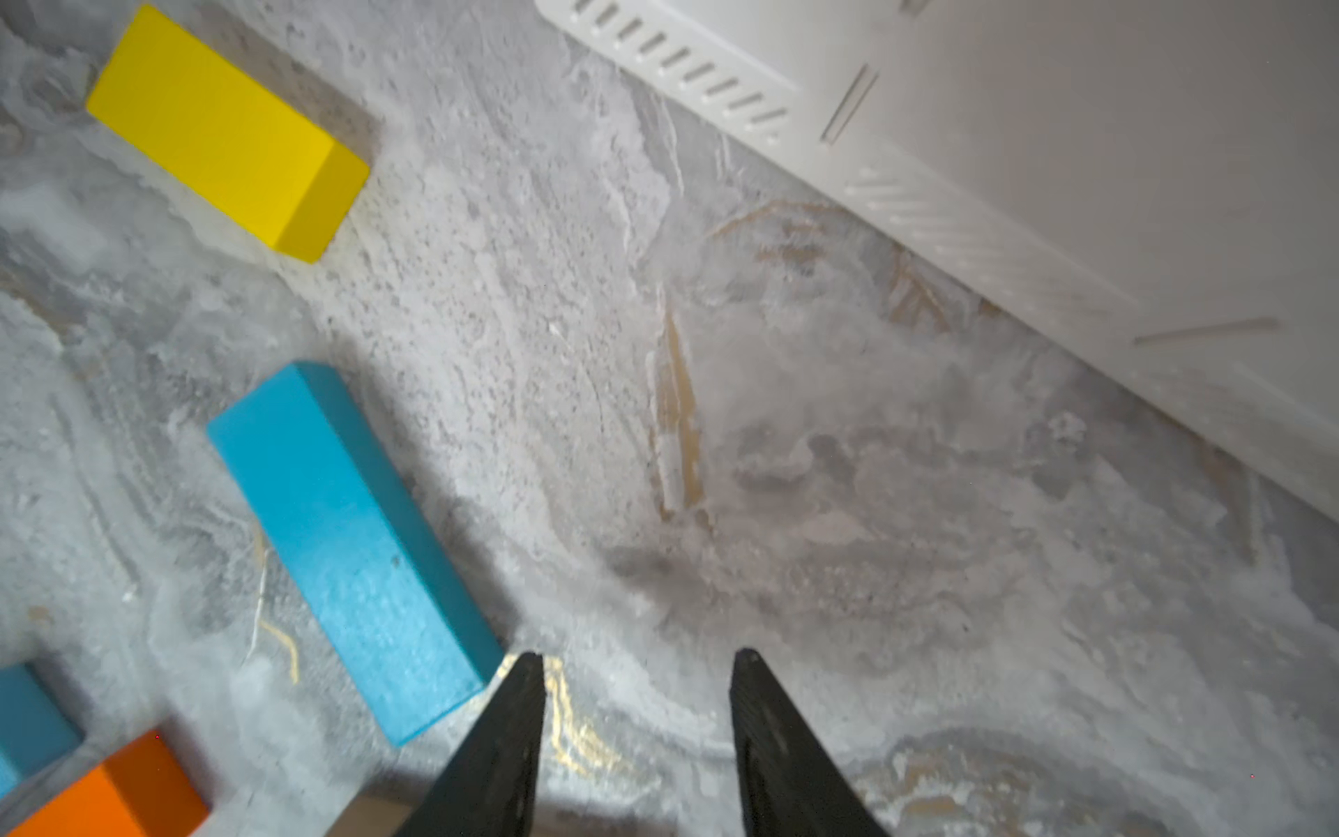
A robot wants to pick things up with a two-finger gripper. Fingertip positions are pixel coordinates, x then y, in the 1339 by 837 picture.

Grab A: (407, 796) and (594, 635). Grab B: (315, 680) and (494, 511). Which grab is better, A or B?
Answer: B

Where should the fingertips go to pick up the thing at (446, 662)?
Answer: [[295, 596], [450, 487]]

